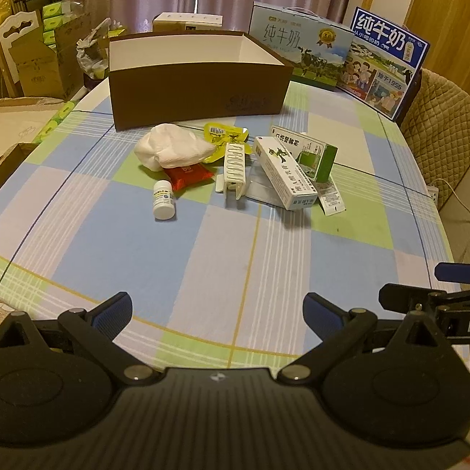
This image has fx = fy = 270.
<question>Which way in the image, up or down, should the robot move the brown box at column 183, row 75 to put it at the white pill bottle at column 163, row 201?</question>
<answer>down</answer>
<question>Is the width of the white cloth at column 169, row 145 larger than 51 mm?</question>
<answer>yep</answer>
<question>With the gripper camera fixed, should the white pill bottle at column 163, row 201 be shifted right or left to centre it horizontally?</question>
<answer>right</answer>
